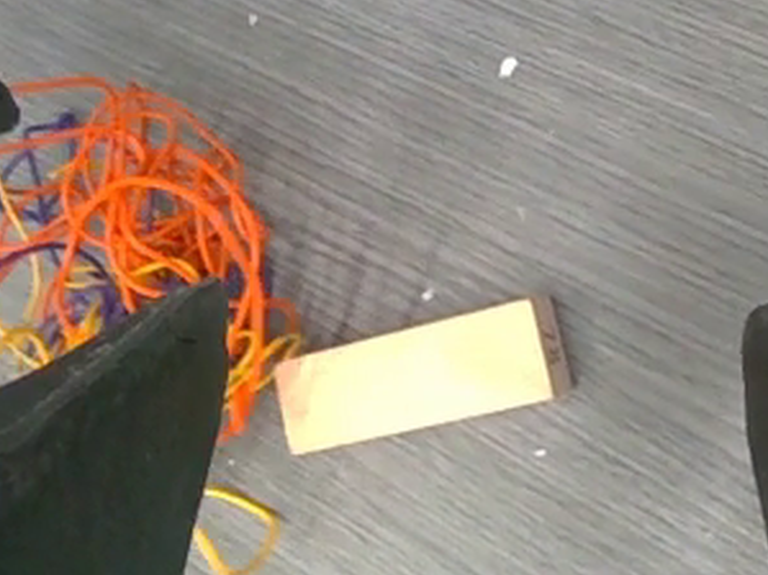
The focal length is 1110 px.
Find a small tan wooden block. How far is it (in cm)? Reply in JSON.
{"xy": [461, 368], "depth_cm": 26.9}
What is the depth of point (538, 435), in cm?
27.5
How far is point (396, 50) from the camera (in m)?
0.297
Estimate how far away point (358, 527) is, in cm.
29.4
